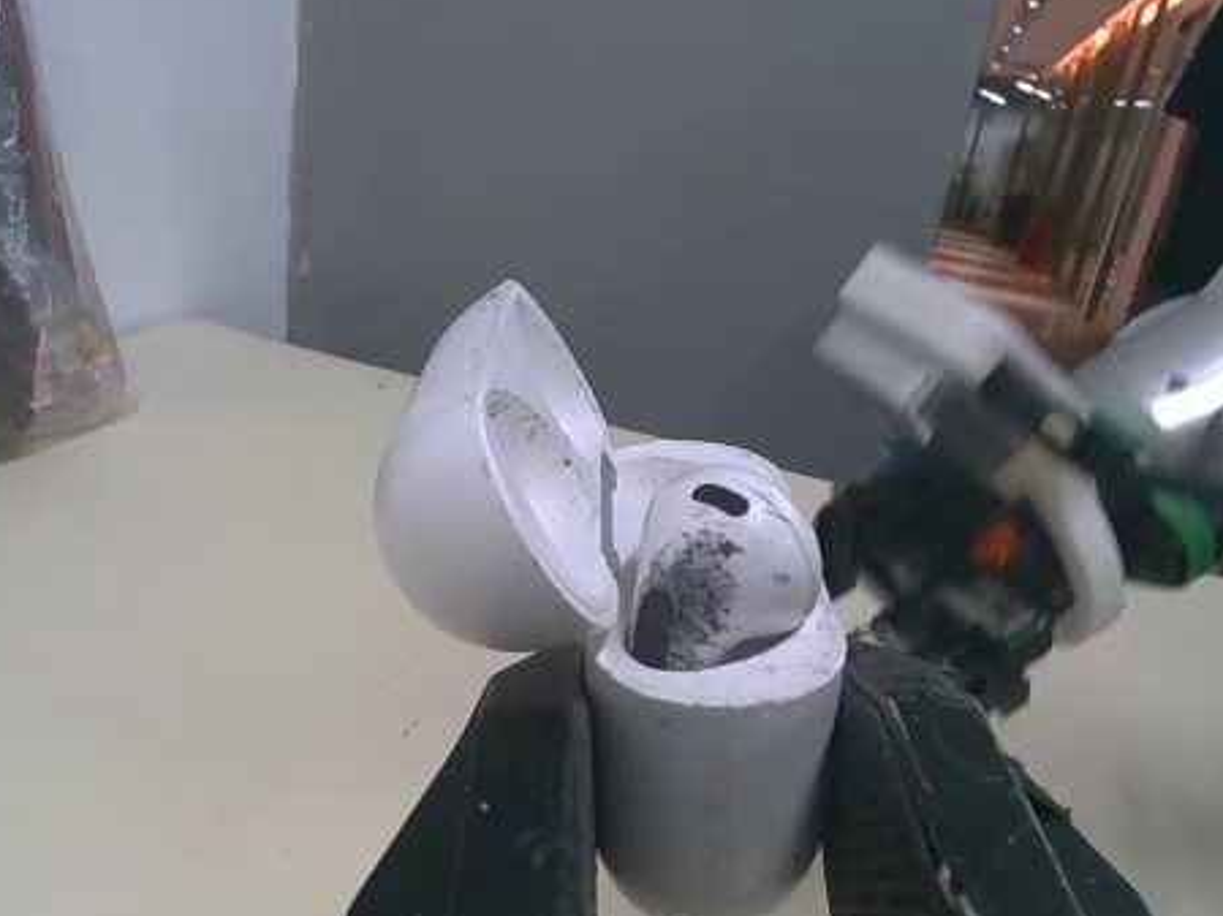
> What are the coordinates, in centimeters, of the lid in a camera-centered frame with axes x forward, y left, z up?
(7.6, 0.9, 0.7)
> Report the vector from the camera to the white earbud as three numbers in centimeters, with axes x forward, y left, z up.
(8.2, -0.8, 0.1)
